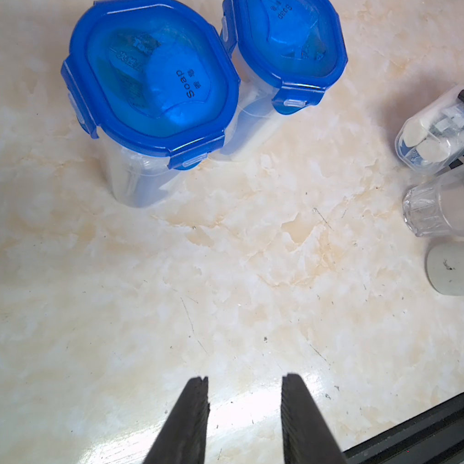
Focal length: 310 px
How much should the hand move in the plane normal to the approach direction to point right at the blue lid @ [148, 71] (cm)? left by 5, up by 8
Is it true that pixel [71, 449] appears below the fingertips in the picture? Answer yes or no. yes
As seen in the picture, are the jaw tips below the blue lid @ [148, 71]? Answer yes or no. yes
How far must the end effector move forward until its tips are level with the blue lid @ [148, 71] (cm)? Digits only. 11
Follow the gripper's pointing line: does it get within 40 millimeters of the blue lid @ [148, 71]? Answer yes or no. no
